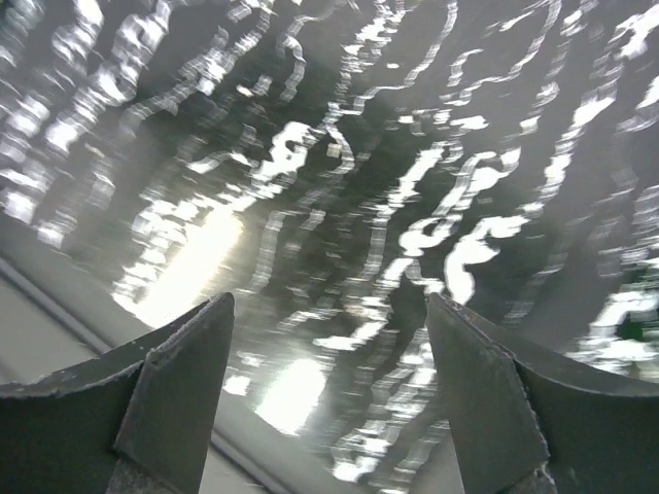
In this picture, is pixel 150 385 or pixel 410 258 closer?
pixel 150 385

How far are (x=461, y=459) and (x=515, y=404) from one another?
0.045 meters

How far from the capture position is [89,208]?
32.8cm

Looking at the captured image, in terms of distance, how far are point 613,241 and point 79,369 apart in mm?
364

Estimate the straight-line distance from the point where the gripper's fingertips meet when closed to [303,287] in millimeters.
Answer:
170

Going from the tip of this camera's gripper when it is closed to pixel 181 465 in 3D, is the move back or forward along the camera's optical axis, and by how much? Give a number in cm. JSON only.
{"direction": "back", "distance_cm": 4.8}

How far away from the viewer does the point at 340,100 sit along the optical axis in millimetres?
336

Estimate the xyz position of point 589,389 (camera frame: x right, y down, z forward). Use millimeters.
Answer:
(40, 22, 62)

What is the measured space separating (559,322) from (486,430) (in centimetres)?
25.6

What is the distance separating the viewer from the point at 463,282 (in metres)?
0.316

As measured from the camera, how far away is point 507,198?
0.323 metres

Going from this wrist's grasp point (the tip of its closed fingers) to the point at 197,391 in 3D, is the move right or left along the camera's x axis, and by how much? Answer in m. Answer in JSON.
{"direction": "left", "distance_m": 0.036}

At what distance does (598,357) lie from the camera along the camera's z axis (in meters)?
0.307

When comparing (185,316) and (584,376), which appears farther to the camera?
(185,316)

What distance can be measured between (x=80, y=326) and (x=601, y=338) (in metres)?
0.409

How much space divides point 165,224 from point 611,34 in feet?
1.334

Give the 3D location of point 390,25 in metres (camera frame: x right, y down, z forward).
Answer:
(0.049, -0.194, 0.343)

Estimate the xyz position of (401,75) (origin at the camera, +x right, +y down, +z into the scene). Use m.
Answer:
(0.057, -0.148, 0.338)

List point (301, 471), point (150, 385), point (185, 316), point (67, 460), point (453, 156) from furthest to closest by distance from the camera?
1. point (453, 156)
2. point (301, 471)
3. point (185, 316)
4. point (150, 385)
5. point (67, 460)

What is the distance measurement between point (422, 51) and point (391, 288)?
20.2cm

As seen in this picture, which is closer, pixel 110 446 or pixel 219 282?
pixel 110 446

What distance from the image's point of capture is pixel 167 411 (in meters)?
0.092

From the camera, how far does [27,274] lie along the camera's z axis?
1.060ft

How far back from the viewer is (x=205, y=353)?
119 mm

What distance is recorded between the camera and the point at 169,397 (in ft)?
0.307

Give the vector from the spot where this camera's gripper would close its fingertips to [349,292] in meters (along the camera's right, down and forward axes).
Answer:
(0.014, 0.013, 0.167)

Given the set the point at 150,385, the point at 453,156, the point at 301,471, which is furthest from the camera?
the point at 453,156
